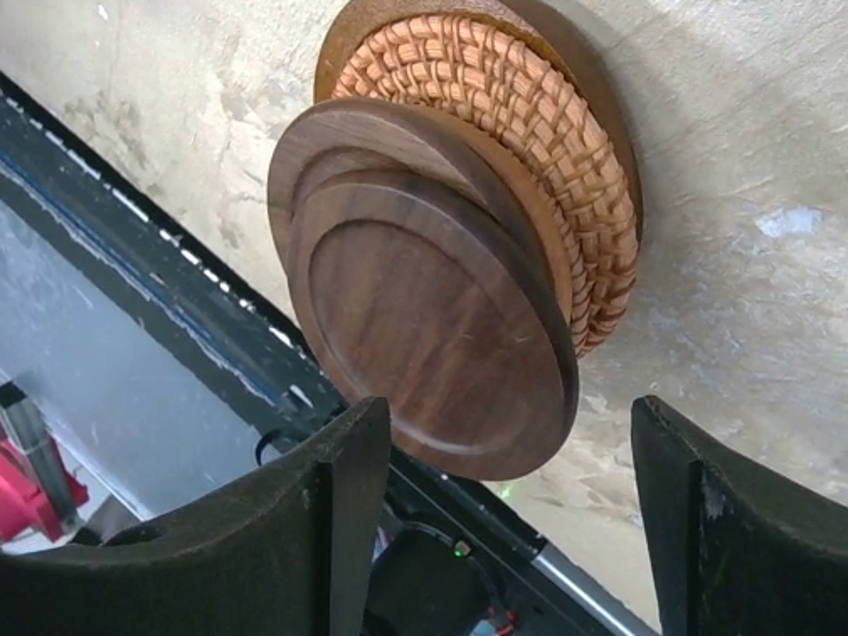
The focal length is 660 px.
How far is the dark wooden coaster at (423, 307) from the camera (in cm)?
16.1
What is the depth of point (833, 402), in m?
0.192
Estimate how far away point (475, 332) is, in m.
0.154
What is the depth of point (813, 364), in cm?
18.9
